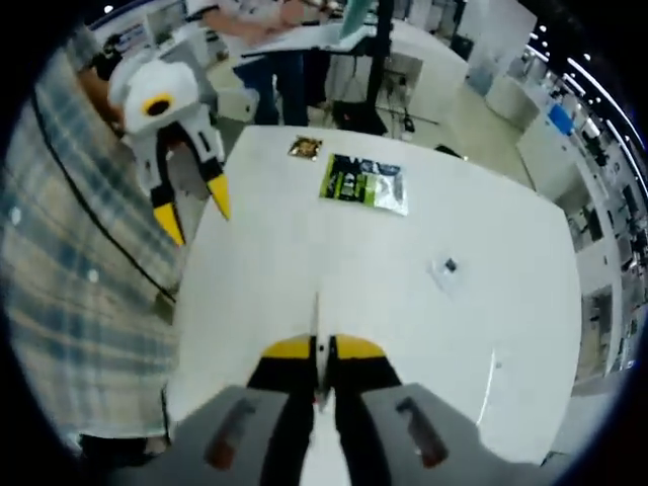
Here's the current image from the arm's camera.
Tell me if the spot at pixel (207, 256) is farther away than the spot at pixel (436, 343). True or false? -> true
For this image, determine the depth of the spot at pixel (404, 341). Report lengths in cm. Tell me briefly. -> Roughly 27.3 centimetres from the viewpoint.
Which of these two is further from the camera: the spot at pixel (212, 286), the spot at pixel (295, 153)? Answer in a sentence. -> That's the spot at pixel (295, 153).
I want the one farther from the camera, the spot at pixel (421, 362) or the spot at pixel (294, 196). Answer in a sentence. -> The more distant is the spot at pixel (294, 196).
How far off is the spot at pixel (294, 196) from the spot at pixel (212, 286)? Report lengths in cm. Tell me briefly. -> Roughly 20.2 centimetres in a straight line.
